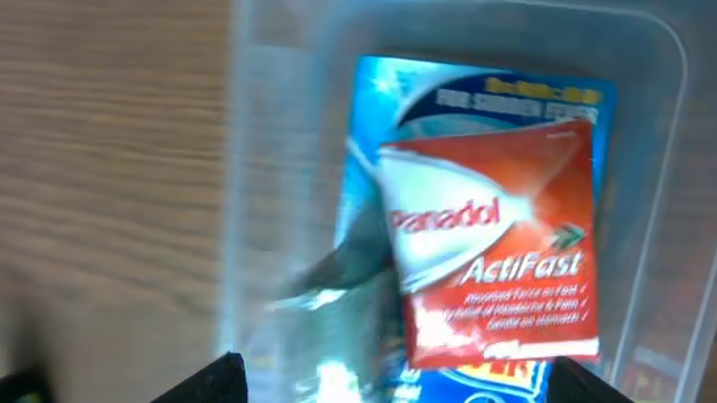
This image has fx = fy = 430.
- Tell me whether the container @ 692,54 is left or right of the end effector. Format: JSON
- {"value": "right"}
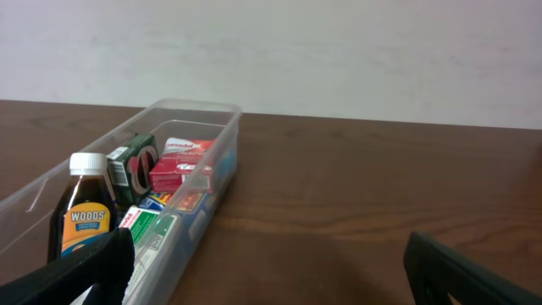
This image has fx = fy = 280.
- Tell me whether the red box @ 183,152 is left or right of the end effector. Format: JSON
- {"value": "left"}
